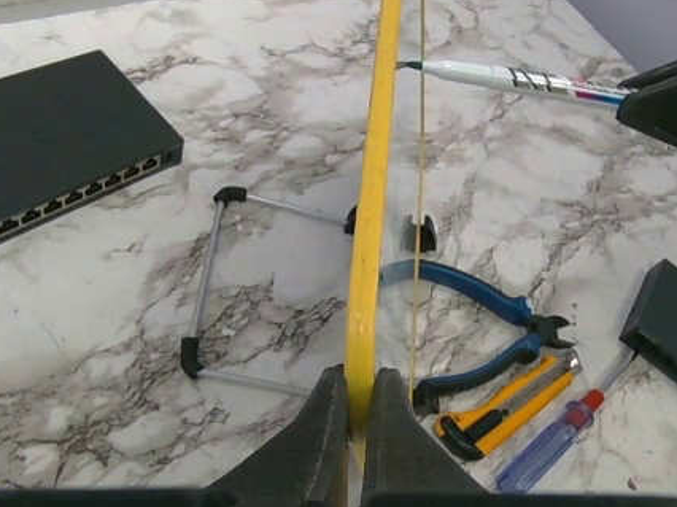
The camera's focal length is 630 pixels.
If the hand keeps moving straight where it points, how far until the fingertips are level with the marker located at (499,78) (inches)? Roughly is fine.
About 6 in.

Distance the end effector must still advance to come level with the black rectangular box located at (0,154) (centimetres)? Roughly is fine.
24 cm in the pointing direction.

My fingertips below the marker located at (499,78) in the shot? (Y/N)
Y.

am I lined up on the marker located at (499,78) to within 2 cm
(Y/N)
N.

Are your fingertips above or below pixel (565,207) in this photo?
In the photo, the fingertips are below pixel (565,207).

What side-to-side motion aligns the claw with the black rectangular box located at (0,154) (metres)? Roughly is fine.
Looks like 0.24 m to the left.

